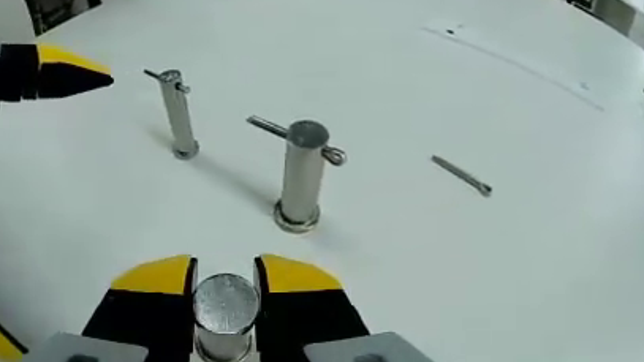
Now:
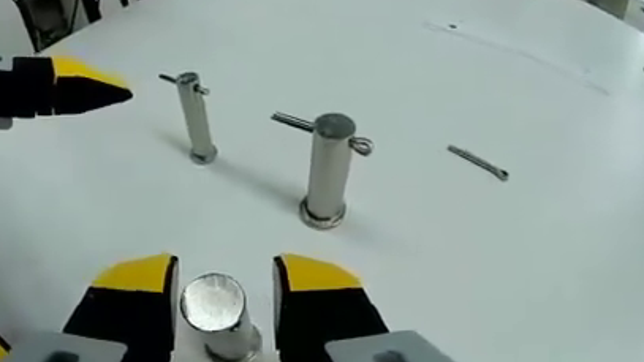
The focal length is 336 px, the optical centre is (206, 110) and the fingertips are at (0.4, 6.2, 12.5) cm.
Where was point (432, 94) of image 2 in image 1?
[420, 100]
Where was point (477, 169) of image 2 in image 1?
[460, 181]
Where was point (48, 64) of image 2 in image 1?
[33, 50]
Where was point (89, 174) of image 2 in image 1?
[74, 162]
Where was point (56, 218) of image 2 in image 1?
[41, 203]
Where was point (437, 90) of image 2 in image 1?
[426, 98]
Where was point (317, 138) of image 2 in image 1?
[290, 145]
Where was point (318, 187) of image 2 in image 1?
[292, 192]
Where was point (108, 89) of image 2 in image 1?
[90, 75]
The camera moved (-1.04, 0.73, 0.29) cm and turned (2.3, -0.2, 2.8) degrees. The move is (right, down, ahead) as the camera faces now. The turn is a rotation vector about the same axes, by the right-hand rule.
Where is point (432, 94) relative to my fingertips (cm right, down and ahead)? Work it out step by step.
In image 1: (420, 100)
Lens distortion: too large to triangulate
Depth ≈ 24.4 cm
Right of the camera ≈ 19.6 cm
Down from the camera ≈ -1.5 cm
Offset = (right, down, depth) - fingertips = (19.6, -1.5, 24.4) - (0.4, 6.2, 12.5) = (19.2, -7.7, 11.9) cm
Between the fingers? no
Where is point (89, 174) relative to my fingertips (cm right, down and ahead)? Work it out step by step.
In image 1: (74, 162)
Lens distortion: too large to triangulate
Depth ≈ 23.0 cm
Right of the camera ≈ -8.5 cm
Down from the camera ≈ 4.6 cm
Offset = (right, down, depth) - fingertips = (-8.5, 4.6, 23.0) - (0.4, 6.2, 12.5) = (-8.9, -1.6, 10.5) cm
Between the fingers? no
